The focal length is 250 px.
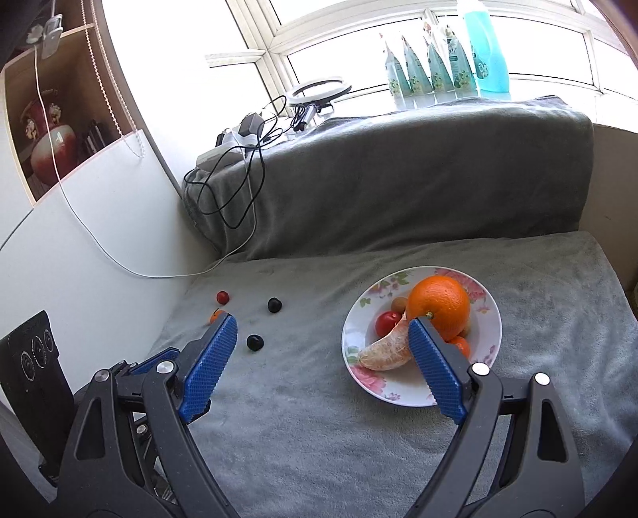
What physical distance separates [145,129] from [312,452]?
673mm

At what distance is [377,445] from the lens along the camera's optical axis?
179mm

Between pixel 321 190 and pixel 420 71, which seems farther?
pixel 420 71

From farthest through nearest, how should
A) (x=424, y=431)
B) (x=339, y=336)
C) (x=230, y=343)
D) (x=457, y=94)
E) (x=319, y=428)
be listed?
(x=457, y=94) → (x=339, y=336) → (x=319, y=428) → (x=424, y=431) → (x=230, y=343)

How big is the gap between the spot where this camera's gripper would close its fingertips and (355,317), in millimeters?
172

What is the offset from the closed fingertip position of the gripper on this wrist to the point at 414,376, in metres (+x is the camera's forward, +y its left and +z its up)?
(0.091, -0.098, -0.094)

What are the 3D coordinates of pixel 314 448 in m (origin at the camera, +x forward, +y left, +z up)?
(0.195, 0.006, -0.206)

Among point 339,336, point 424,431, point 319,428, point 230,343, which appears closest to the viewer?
point 230,343

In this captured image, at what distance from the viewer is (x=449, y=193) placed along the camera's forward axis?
1.076ft

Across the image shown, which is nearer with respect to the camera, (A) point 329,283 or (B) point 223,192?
(A) point 329,283

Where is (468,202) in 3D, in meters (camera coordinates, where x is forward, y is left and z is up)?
(0.323, -0.228, 0.076)

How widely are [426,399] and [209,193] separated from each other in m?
0.515

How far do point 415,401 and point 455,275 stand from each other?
163 millimetres

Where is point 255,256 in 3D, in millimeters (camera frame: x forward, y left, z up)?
(545, 148, -10)

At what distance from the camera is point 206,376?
0.249 ft

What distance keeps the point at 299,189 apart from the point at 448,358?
1.222 feet

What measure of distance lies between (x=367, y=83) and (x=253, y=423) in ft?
3.888

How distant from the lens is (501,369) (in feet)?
0.600

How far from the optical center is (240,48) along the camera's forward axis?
74.2 cm

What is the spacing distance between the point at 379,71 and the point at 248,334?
1088 millimetres

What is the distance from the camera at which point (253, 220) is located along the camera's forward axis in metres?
0.502

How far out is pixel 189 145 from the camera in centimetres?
53.1

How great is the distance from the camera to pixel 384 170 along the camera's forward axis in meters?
0.344

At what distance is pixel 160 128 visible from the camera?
448 millimetres

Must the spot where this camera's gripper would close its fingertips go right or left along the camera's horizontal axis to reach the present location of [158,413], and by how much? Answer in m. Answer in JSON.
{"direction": "left", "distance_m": 0.047}

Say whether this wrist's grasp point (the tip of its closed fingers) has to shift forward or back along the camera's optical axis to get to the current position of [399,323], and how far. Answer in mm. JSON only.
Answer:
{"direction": "forward", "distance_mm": 125}

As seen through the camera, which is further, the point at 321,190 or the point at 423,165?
the point at 321,190
